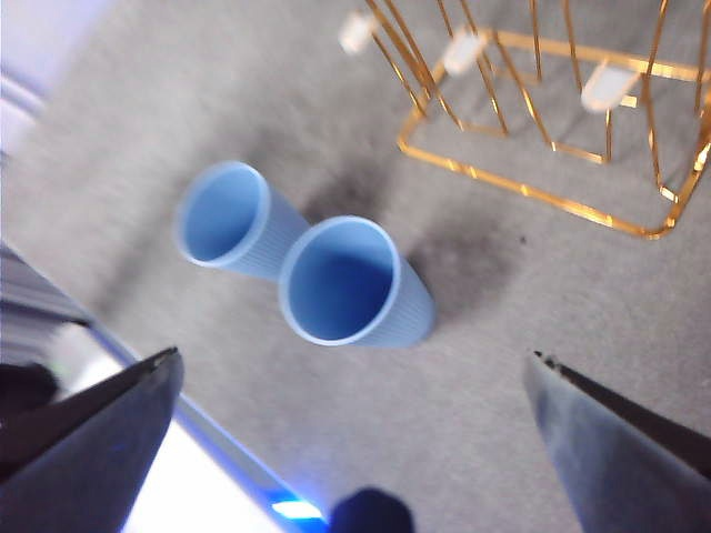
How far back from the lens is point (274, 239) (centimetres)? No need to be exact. Depth: 37 cm.
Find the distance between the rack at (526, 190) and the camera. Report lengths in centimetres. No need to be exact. About 38 cm.
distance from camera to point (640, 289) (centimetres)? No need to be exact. I'd estimate 33 cm.
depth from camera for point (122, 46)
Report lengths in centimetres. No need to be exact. I'd estimate 70 cm.
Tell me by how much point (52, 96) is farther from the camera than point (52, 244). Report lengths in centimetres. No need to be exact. 12 cm more distance.
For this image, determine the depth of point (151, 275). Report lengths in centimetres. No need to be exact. The camera is 53 cm from point (151, 275).
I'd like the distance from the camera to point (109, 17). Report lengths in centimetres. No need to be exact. About 75 cm.
